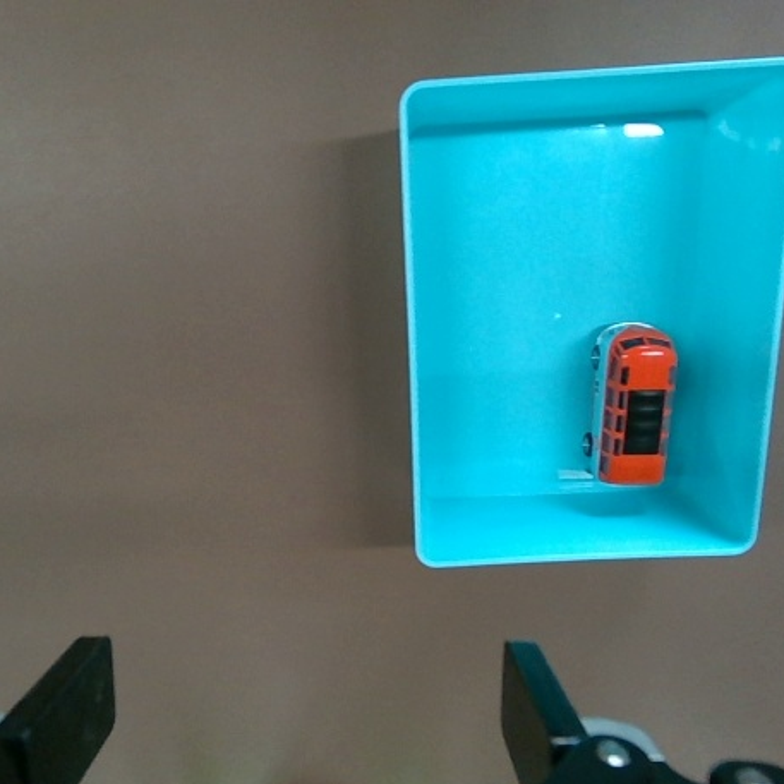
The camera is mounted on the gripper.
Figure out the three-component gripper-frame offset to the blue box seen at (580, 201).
Shift 184 millimeters right, 181 millimeters up and 361 millimeters forward.

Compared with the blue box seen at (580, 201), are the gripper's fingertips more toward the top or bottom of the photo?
The gripper's fingertips are closer to the bottom edge than the blue box seen at (580, 201).

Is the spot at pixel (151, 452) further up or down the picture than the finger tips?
The spot at pixel (151, 452) is further up in the picture.

